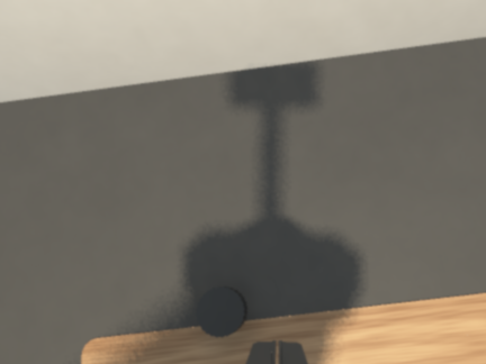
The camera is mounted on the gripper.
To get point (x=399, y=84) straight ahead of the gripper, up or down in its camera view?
up
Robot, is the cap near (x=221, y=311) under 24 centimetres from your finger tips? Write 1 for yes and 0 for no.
1
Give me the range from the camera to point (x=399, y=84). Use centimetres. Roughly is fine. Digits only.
29
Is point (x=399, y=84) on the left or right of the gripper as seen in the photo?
right
